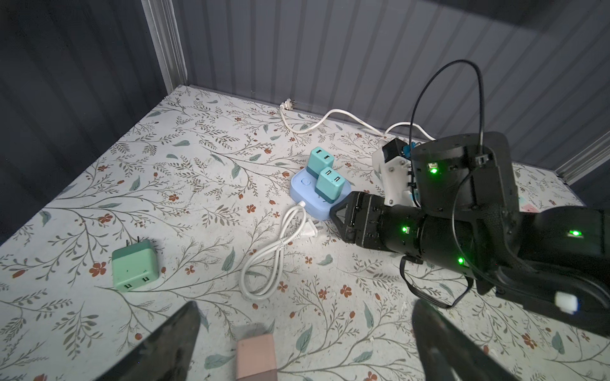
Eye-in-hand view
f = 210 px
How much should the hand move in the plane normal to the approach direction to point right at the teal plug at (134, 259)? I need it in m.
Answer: 0.209 m left and 0.102 m down.
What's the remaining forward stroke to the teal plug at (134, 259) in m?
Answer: 0.142 m.
